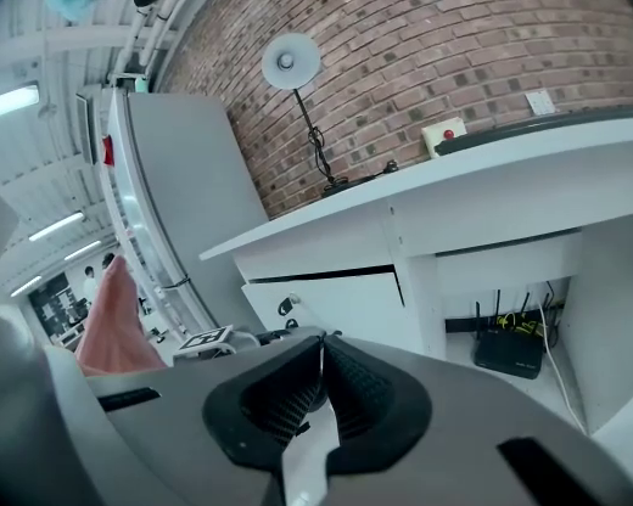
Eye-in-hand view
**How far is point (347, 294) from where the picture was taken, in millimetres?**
236 mm

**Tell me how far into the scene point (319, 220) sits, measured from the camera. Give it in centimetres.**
20.8 cm

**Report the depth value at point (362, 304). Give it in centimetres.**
23.0 cm

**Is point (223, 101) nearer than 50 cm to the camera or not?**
Nope

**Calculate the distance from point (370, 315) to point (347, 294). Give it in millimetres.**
41 mm

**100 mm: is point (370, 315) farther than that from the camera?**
Yep

